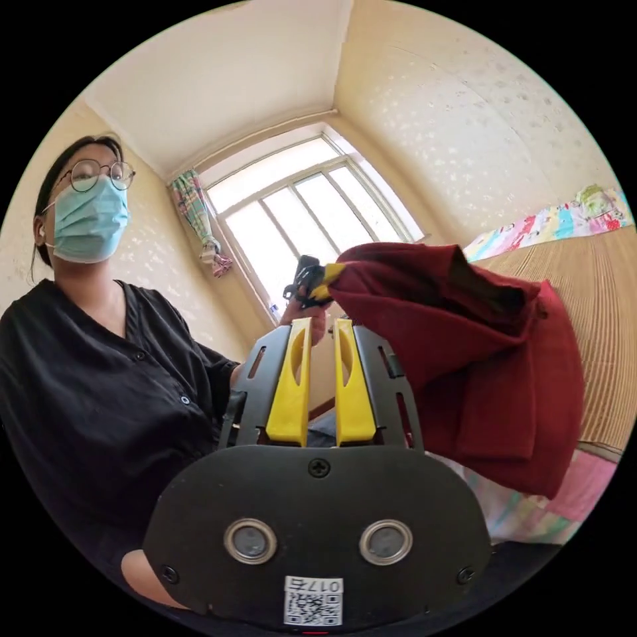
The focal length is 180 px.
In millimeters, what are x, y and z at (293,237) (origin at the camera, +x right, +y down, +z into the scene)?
(-246, -929, 1831)

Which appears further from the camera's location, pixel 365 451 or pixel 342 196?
pixel 342 196

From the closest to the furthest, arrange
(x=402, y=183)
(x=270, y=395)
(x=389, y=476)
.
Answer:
(x=389, y=476) → (x=270, y=395) → (x=402, y=183)

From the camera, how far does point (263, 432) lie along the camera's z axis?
0.199 feet

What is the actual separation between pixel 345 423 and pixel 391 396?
2.3cm

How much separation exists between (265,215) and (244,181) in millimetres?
646

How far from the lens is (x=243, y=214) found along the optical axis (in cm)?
179.8

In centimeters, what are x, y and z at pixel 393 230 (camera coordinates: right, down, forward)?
(89.3, -110.8, 189.7)

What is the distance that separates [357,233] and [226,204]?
1581 millimetres

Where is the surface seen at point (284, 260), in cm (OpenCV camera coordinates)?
(-33.3, -66.8, 181.8)

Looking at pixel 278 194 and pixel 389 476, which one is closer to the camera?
pixel 389 476

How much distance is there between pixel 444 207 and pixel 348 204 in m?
1.091

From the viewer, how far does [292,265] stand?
1.828m

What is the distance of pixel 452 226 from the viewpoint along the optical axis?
1.530m

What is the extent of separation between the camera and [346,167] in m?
1.872

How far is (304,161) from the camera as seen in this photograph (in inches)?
72.20

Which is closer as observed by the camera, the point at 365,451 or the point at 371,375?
the point at 365,451

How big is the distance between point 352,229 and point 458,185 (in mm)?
1238

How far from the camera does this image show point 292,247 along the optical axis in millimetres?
1815

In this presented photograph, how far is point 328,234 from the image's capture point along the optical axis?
1.820 metres

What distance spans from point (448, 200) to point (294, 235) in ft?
5.600

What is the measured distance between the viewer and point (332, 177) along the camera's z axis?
1865 mm

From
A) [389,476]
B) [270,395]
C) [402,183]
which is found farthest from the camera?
[402,183]
